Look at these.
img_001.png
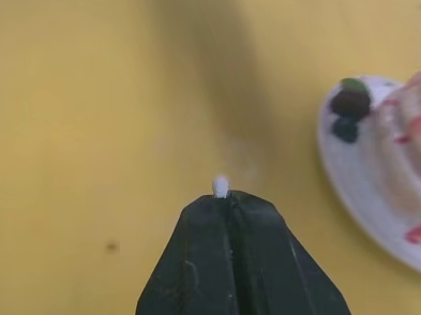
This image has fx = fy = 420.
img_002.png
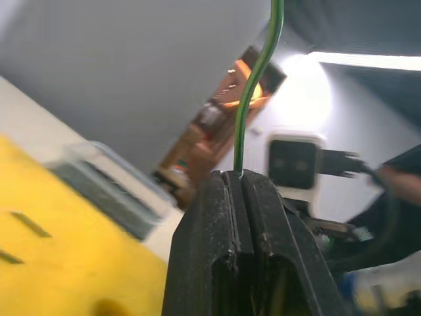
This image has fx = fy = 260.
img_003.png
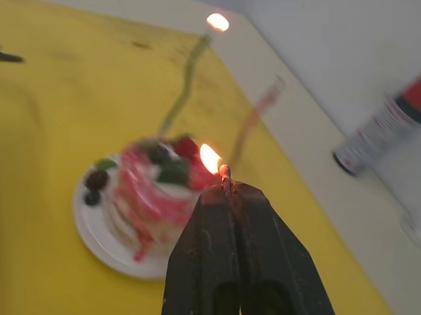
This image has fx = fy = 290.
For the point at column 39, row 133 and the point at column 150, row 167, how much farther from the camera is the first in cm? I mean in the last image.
That's about 6.3 centimeters.
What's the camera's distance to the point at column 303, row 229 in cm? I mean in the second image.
Its depth is about 6.6 centimeters.
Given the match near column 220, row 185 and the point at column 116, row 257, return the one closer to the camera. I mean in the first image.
The match near column 220, row 185 sits closer.
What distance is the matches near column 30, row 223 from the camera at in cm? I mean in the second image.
It's 29.0 centimeters away.
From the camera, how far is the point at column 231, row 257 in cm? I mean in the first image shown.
That's 7.4 centimeters.
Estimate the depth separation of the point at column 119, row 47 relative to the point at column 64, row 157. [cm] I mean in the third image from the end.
Roughly 4.1 centimeters.
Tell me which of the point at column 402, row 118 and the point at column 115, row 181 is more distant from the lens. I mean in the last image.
Probably the point at column 402, row 118.
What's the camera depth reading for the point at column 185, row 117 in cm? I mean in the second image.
Maybe 80.1 centimeters.
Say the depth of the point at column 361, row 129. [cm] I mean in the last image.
Its depth is about 49.2 centimeters.
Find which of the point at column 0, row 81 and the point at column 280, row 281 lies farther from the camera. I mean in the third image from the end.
The more distant is the point at column 0, row 81.
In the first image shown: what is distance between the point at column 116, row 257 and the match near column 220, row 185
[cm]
7.2 centimeters or so.
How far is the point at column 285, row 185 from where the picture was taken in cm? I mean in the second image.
22.4 centimeters from the camera.
